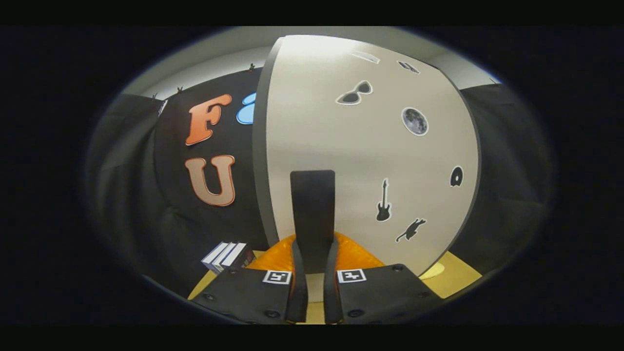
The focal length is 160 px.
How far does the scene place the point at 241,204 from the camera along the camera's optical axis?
2.068 ft

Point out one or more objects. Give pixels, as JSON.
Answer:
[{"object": "counter", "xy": [458, 278]}, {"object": "cabinet door", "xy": [370, 161]}]

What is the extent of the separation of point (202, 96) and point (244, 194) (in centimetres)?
69.0

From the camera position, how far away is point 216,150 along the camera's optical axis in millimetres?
601

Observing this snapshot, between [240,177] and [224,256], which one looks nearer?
[224,256]

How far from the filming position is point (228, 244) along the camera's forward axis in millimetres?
441

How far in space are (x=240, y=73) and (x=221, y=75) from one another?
0.462 ft

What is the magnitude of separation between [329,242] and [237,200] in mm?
621

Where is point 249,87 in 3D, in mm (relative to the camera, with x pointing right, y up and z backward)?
(-326, 524, -595)

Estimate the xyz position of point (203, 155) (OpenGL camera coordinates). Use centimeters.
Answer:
(-52.3, 13.9, -59.8)

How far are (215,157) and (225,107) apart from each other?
0.921 ft

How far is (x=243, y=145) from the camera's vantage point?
60.6 centimetres

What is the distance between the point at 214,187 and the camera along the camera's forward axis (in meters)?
0.616

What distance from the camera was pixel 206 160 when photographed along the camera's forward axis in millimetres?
600

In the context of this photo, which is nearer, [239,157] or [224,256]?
[224,256]

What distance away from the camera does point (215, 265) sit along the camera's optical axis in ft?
1.061

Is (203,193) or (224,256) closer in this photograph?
(224,256)

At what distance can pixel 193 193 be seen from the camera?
614mm
